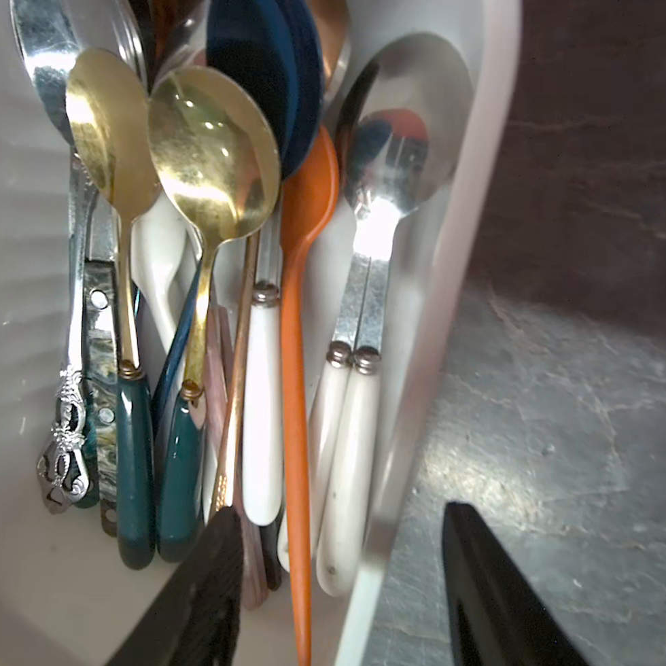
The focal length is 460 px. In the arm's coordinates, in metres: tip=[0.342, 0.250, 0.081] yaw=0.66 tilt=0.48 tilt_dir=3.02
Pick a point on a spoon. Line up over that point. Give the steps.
Spoon: at (401, 122)
Spot straight below the gripper: (352, 526)
Error right in the image ≈ -0.003 m
Error up in the image ≈ 0.087 m
Image right, in the arm's axes = (cos(yaw), sin(yaw)) = (cos(0.66), sin(0.66)) = (0.790, 0.613)
Image up, in the arm's axes = (-sin(yaw), cos(yaw)) = (-0.613, 0.790)
Move = error right · image right + error up · image up = -0.003 · (0.790, 0.613) + 0.087 · (-0.613, 0.790) = (-0.056, 0.067) m
New position = tip + move = (0.342, 0.250) + (-0.056, 0.067) = (0.286, 0.317) m
Length of the move = √((-0.056)² + 0.067²) = 0.087 m
Lined up already (within 0.02 m)? 0.087 ≥ 0.02, so no
